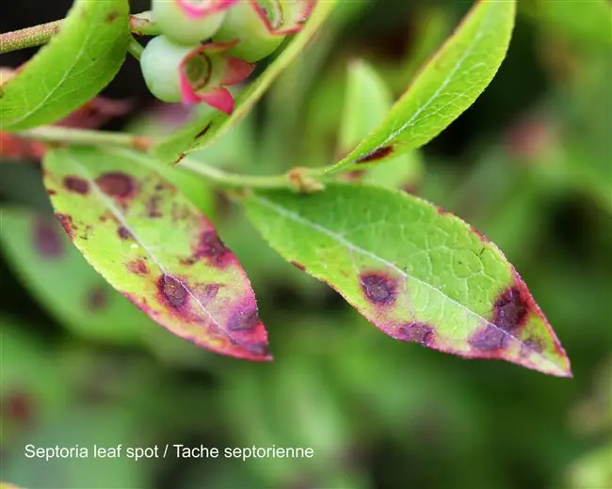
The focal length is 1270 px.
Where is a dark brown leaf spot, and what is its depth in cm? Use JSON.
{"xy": [510, 309], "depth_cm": 8.8}
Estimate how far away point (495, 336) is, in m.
0.09
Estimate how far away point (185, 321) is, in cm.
8.8
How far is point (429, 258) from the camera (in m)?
0.09
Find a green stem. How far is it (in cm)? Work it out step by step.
Pixel: (187, 163)
Edge pixels: (15, 134), (320, 188)
Span in the image = √((320 - 15)² + (188 - 134)²) = 310 px
True span ≈ 2.5 cm
Depth = focal length · true span / span in the image = 1270 · 2.5 / 310 = 10.2 cm
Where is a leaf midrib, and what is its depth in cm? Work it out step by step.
Pixel: (394, 268)
Edge pixels: (253, 195), (561, 370)
Span in the image = √((561 - 253)² + (370 - 195)²) = 354 px
True span ≈ 2.8 cm
Depth = focal length · true span / span in the image = 1270 · 2.8 / 354 = 10.0 cm
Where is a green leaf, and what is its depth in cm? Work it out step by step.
Pixel: (410, 271)
Edge pixels: (252, 195), (569, 367)
Span in the image = √((569 - 252)² + (367 - 195)²) = 361 px
True span ≈ 2.6 cm
Depth = focal length · true span / span in the image = 1270 · 2.6 / 361 = 9.1 cm
